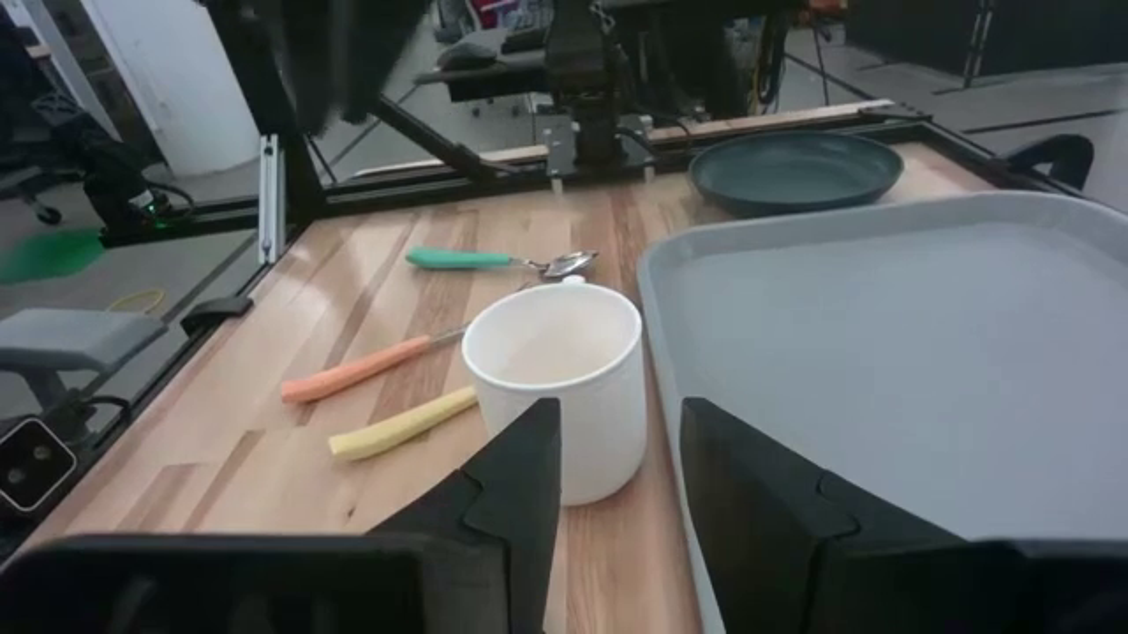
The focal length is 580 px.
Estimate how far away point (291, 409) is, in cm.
39.7
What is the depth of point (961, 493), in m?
0.27
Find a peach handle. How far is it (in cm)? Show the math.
Location: (311, 388)
Edge pixels: (283, 396), (427, 348)
Size in pixels = sqrt((427 - 283)**2 + (396 - 348)**2) = 152 px
Real size ~ 10.3 cm
Distance from the camera = focal length * real size / size in pixels = 580 * 10.3 / 152 = 39.3 cm
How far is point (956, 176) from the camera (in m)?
0.56
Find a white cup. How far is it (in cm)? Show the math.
Location: (554, 342)
Edge pixels: (535, 287), (604, 496)
Size in pixels = sqrt((604 - 535)**2 + (496 - 287)**2) = 220 px
Real size ~ 11.3 cm
Distance from the camera = focal length * real size / size in pixels = 580 * 11.3 / 220 = 29.8 cm
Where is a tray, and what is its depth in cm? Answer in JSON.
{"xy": [903, 331], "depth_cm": 37.6}
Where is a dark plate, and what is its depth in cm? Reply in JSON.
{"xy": [781, 173], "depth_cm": 60.3}
